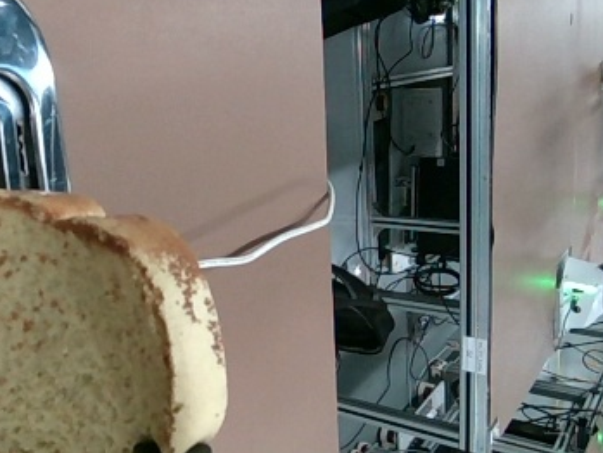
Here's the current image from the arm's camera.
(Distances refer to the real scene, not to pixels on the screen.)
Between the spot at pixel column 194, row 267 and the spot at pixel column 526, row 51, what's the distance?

roughly 146.7 cm

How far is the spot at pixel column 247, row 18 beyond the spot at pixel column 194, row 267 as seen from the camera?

roughly 48.7 cm

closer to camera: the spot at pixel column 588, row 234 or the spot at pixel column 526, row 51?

the spot at pixel column 526, row 51

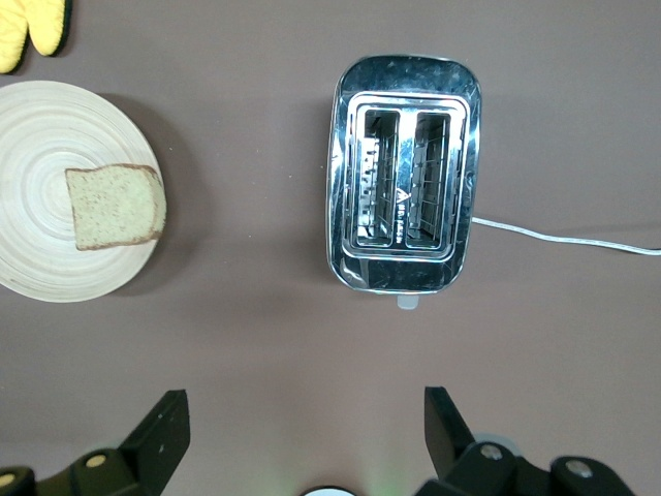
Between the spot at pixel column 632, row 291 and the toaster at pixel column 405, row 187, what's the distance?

roughly 45.2 cm

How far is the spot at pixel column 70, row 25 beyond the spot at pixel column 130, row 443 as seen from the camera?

roughly 45.1 cm

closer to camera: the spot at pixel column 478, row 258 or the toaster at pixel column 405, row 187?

the toaster at pixel column 405, row 187

